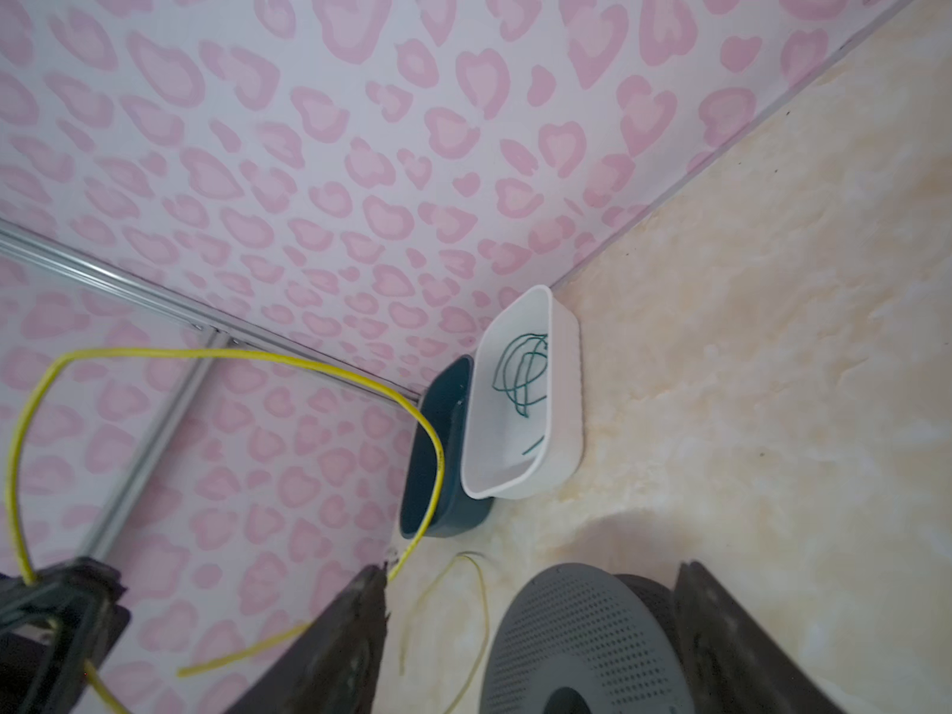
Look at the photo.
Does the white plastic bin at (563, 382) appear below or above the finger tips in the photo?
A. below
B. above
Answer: B.
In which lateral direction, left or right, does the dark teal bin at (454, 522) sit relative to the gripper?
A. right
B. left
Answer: B.
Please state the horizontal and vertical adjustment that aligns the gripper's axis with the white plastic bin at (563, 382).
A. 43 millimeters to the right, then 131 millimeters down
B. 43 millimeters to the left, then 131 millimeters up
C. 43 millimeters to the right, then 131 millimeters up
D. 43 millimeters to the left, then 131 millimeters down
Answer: A.
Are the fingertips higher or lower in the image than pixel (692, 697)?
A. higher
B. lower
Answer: A.
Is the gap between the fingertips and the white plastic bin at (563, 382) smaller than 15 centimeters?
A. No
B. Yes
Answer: A.
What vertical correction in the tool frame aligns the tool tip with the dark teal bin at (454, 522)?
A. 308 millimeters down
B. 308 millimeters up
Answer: A.
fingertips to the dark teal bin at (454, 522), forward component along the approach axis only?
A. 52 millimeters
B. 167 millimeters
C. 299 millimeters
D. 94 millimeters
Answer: C.
